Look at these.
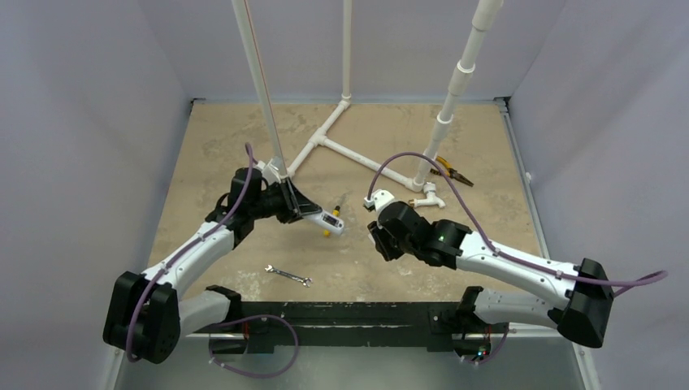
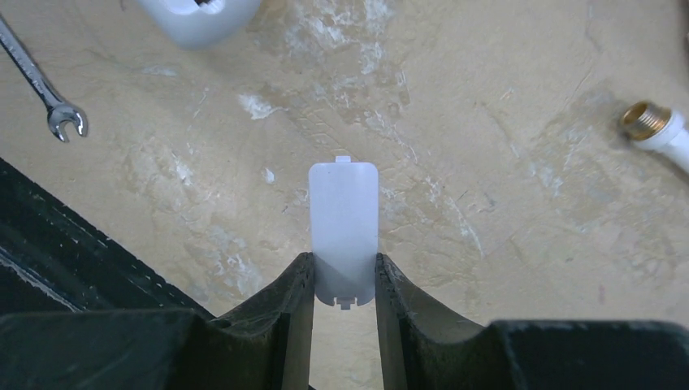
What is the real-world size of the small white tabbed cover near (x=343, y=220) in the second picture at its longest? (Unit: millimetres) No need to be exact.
65
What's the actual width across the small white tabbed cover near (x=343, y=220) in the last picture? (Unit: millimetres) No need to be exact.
27
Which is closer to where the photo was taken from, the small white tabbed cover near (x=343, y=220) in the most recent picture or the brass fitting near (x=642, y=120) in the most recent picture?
small white tabbed cover
